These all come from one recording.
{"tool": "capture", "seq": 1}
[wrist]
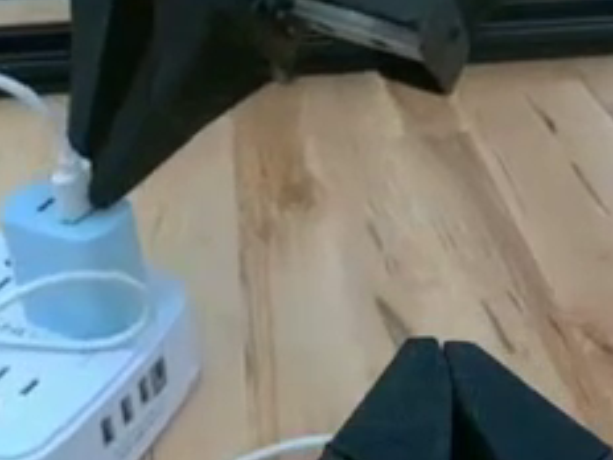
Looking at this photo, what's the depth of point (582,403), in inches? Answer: The depth is 12.7 inches.
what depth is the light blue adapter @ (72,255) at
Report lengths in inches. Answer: It's 11.4 inches away.
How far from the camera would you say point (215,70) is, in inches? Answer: Roughly 11.1 inches from the viewpoint.
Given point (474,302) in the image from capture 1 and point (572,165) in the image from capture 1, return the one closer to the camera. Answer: Point (474,302) in the image from capture 1 is closer.
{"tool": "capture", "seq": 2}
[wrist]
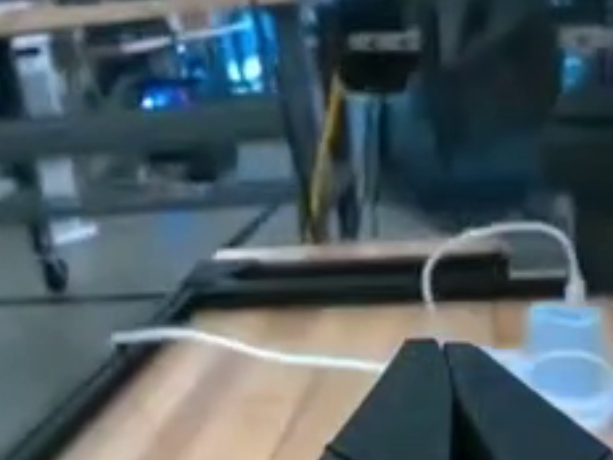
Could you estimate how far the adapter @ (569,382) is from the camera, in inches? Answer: Estimated at 18.6 inches.
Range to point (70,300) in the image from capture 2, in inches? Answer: Close to 127.4 inches.
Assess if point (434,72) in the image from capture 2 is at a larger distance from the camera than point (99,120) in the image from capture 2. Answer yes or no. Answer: No
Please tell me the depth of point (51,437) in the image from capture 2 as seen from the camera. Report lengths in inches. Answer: 22.6 inches or so.
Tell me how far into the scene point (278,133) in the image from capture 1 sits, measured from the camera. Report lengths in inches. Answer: 20.1 inches, roughly.
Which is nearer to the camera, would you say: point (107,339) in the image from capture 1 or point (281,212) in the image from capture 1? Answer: I'd say point (107,339) in the image from capture 1.
